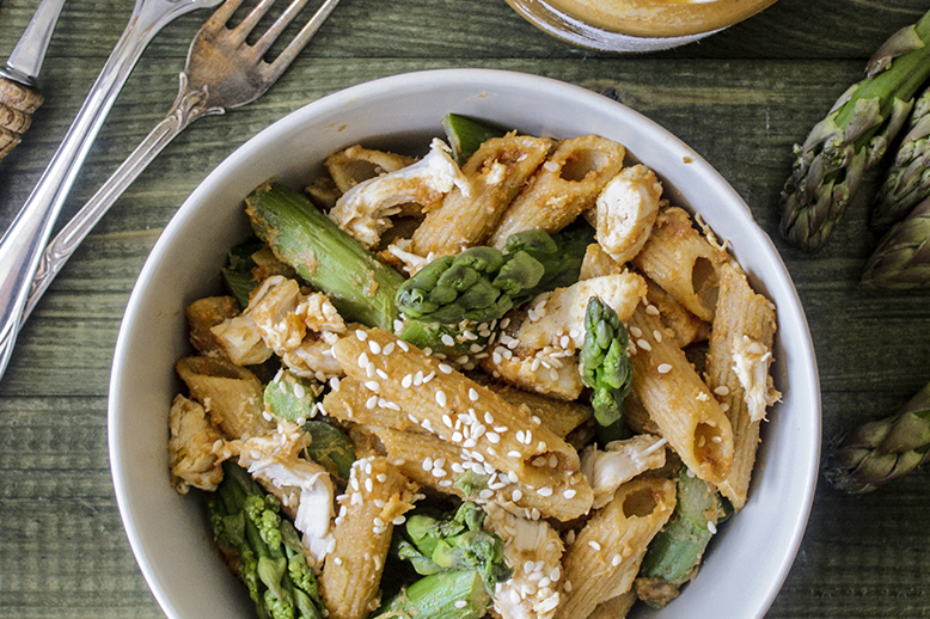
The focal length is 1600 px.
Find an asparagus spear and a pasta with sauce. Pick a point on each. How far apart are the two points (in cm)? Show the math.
Asparagus spear: at (279, 580), depth ≈ 37.8 cm
Pasta with sauce: at (479, 399), depth ≈ 36.9 cm
Difference across the image ≈ 6.4 cm
Depth difference = 37.8 − 36.9 = 0.9 cm
Total distance = √(difference across the image² + depth difference²) = √(6.4² + 0.9²) = 6.5 cm
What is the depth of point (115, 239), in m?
0.421
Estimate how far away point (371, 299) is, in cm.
38.2
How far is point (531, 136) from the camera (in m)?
0.393
